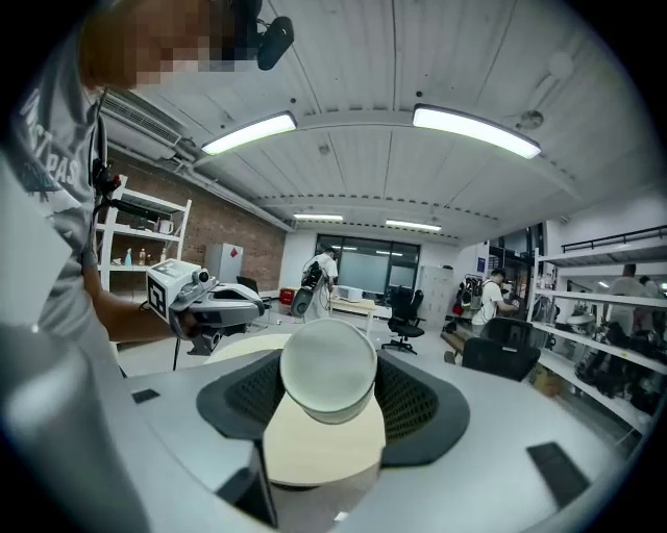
| camera-to-spot at (324, 197) distance (cm) | 343 |
| the spot at (212, 212) z distance from camera (cm) | 280 |
| the spot at (218, 146) camera range (cm) | 132 |
| the spot at (257, 161) distance from lens (cm) | 223 |
| further back: the spot at (325, 148) or the spot at (447, 257) | spot at (447, 257) |
